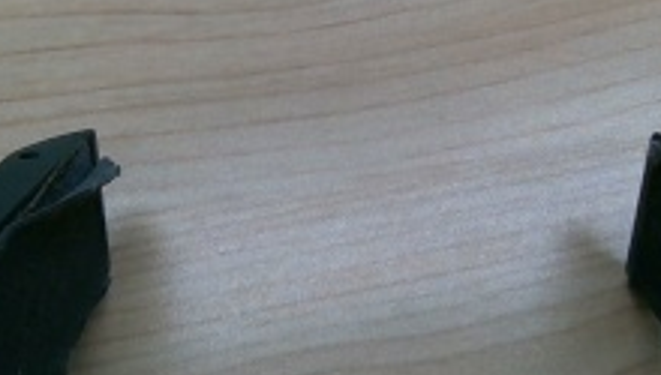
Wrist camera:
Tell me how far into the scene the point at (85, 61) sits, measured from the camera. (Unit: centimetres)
13.1cm
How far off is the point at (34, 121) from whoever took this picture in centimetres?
12.5cm
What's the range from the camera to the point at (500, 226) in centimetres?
12.0cm
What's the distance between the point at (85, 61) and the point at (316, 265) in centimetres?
6.4cm
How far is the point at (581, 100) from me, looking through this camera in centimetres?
13.1cm
